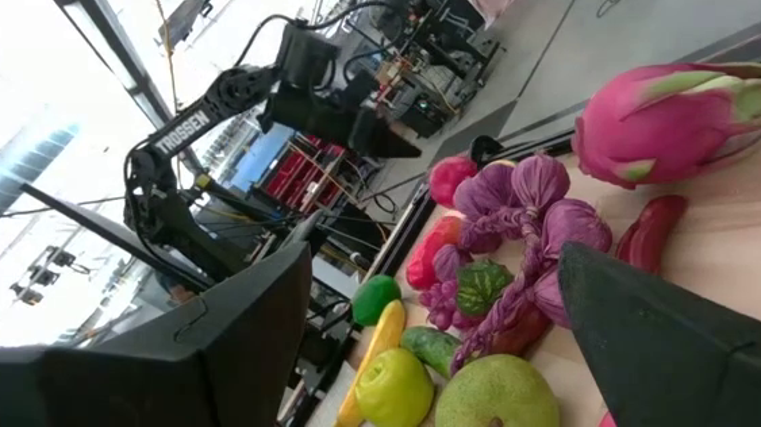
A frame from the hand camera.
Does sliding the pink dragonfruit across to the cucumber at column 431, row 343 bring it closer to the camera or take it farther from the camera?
Farther.

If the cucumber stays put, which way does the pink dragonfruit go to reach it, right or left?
Left.

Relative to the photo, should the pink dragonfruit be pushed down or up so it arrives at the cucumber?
Down.

